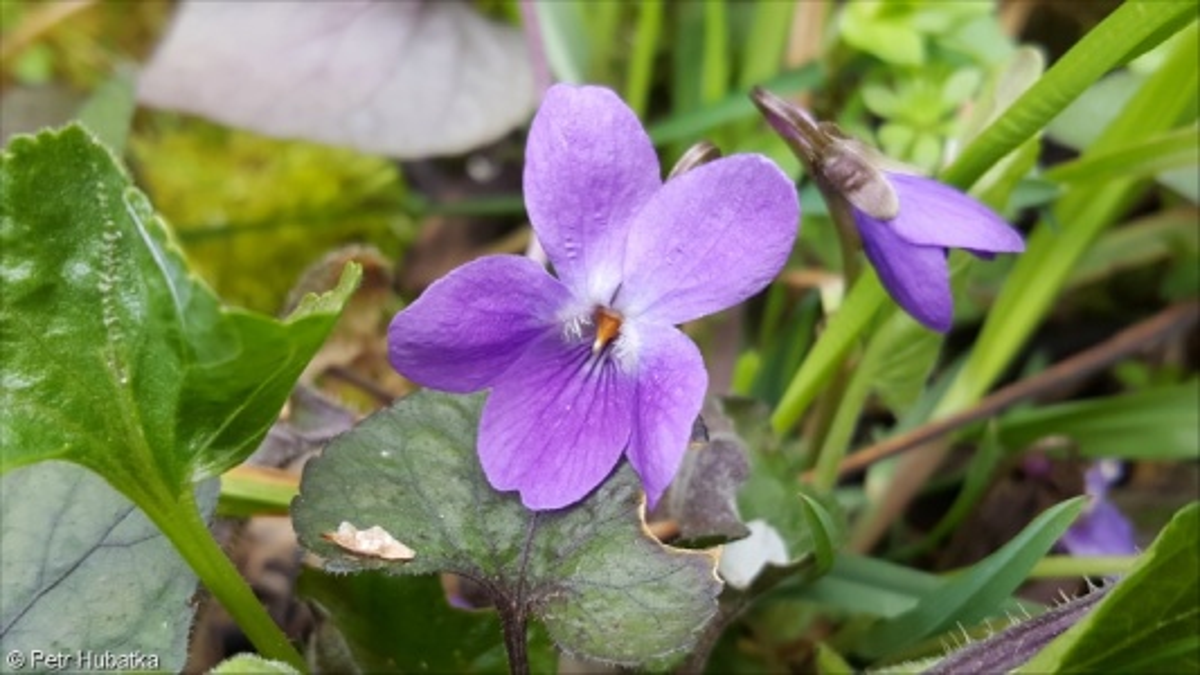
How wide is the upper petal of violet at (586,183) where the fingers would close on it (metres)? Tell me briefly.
It's about 0.007 metres across.

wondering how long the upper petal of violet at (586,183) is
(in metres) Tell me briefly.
It measures roughly 0.011 metres.

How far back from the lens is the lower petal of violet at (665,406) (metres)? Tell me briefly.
Looks like 0.110 metres.

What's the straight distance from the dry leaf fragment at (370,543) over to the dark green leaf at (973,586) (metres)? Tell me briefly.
My estimate is 0.036 metres.

